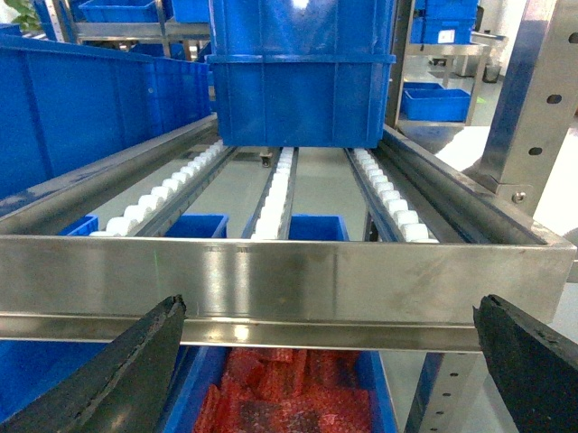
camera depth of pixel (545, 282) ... 25.9 cm.
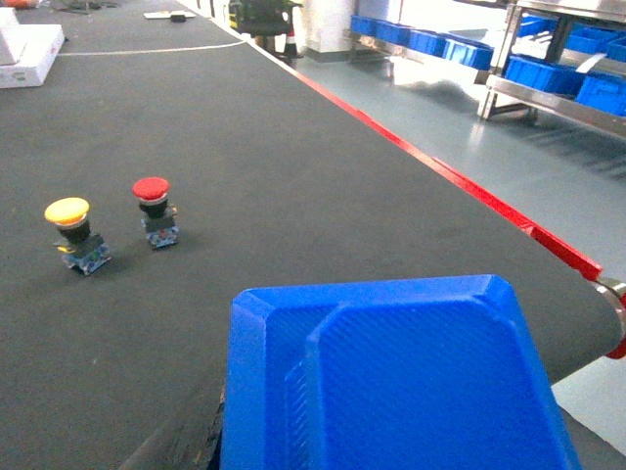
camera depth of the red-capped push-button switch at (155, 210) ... 44.0 cm.
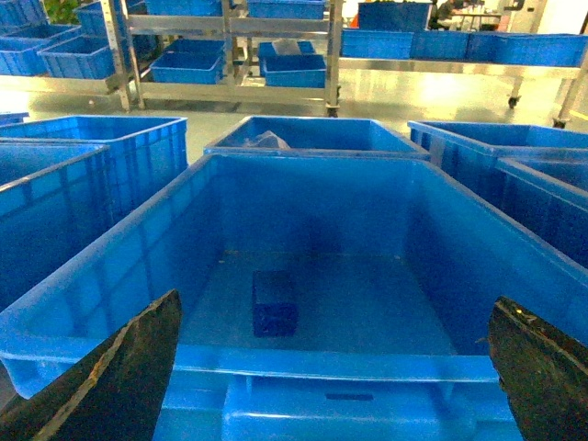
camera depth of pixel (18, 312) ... 17.2 cm.
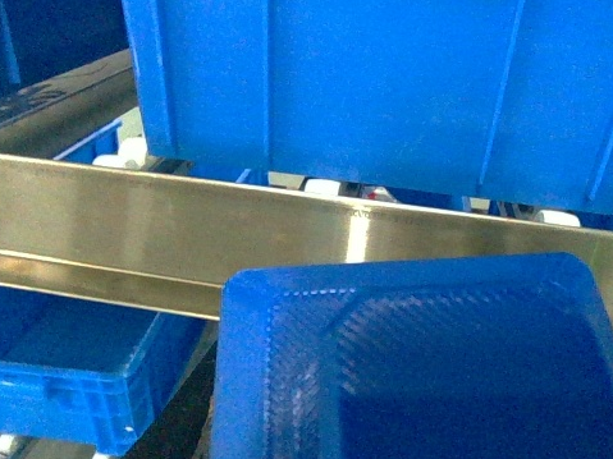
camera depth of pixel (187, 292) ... 32.7 cm.
